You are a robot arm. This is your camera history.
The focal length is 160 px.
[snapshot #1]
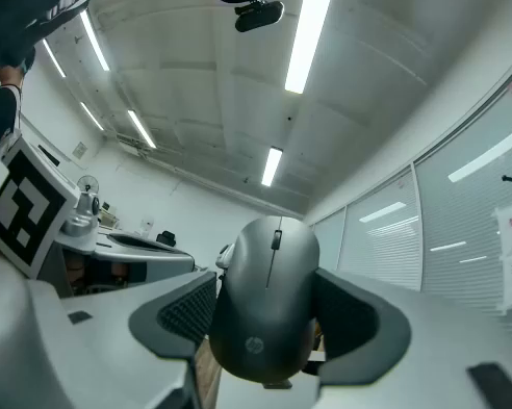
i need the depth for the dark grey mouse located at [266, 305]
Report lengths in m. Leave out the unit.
0.08
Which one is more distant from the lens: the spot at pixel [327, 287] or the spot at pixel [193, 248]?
spot at pixel [193, 248]
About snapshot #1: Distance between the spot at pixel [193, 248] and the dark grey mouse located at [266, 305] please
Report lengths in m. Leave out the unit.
3.97
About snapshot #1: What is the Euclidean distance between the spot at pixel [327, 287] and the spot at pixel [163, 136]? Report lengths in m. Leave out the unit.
5.08
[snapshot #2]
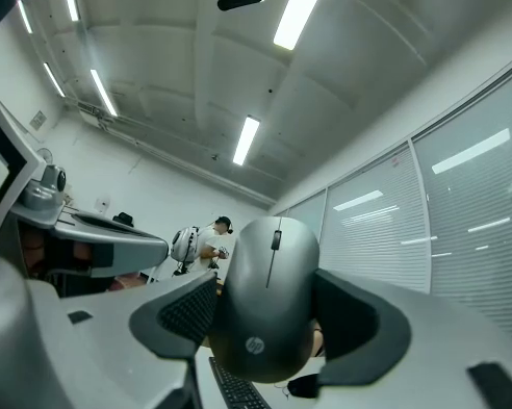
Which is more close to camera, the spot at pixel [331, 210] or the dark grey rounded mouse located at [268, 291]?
dark grey rounded mouse located at [268, 291]
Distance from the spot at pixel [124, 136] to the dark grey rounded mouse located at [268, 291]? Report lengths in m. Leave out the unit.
4.44
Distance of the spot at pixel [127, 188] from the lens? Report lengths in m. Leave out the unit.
3.04
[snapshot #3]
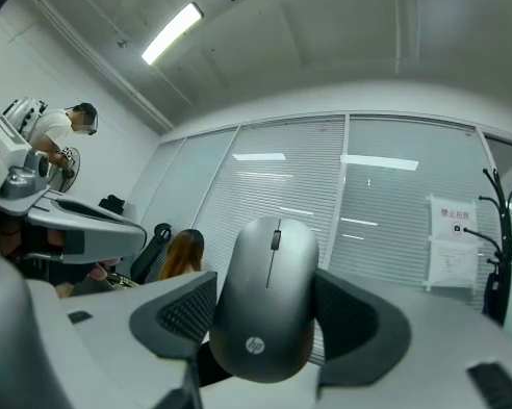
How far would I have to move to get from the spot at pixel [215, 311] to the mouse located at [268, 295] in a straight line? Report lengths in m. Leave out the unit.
0.04
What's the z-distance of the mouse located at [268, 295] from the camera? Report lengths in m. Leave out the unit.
0.08
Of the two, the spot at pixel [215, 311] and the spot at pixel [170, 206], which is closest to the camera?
spot at pixel [215, 311]
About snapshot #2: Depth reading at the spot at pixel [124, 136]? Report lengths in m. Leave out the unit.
2.87
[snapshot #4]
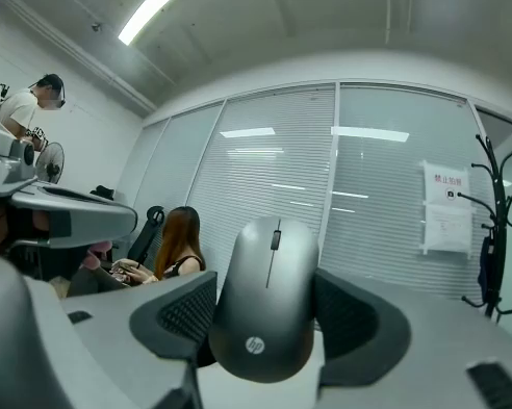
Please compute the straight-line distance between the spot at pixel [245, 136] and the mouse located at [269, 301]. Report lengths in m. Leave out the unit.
1.19
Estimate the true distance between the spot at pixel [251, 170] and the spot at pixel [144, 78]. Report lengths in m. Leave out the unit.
2.94
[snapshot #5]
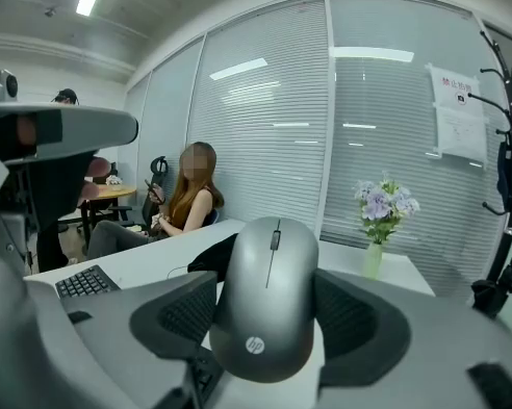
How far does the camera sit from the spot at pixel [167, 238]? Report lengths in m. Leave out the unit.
0.63
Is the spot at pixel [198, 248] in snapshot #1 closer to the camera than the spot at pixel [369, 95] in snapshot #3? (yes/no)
no
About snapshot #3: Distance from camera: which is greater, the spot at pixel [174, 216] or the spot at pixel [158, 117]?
spot at pixel [158, 117]
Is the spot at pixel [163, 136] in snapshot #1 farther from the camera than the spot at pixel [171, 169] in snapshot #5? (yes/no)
yes
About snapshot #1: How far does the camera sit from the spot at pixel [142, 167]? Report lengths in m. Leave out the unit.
4.12
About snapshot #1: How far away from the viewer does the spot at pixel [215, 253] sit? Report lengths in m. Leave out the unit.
3.60
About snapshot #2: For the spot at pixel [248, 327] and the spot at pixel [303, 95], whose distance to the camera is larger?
spot at pixel [303, 95]
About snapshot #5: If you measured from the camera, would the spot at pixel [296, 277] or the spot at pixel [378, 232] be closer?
spot at pixel [296, 277]
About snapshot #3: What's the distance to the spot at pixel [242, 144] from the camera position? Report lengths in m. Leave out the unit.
1.38
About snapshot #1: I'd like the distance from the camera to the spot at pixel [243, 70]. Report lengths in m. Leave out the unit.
1.85
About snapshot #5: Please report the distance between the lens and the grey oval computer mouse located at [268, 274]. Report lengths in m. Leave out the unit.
0.09
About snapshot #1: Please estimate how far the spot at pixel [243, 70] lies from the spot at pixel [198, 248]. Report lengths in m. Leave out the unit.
3.70
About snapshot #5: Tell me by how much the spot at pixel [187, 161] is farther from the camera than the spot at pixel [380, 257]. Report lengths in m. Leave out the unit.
0.41
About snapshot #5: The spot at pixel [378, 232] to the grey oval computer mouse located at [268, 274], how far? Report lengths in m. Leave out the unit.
0.48
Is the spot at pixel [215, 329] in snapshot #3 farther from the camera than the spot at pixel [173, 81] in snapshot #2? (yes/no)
no
